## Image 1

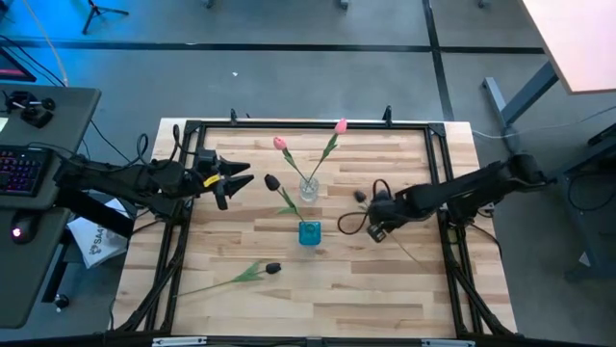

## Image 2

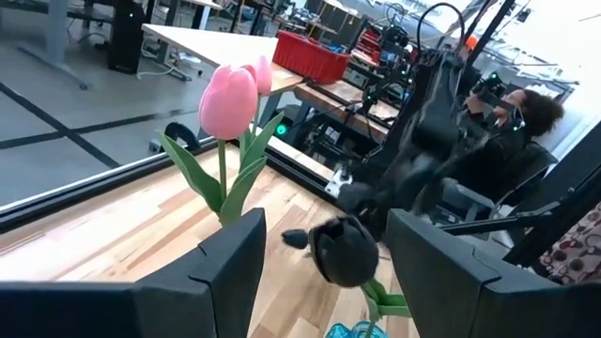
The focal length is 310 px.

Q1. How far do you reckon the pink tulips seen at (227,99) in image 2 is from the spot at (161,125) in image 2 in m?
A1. Looks like 2.53 meters.

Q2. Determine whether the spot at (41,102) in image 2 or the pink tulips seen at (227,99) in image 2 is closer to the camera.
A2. The pink tulips seen at (227,99) in image 2 is closer.

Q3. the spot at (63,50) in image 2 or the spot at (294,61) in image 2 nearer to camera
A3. The closer one is the spot at (294,61) in image 2.

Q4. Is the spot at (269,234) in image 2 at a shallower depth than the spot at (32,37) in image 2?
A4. Yes.

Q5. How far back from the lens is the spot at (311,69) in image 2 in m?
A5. About 1.93 meters.

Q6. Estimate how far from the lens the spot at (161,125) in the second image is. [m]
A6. 2.43 meters.

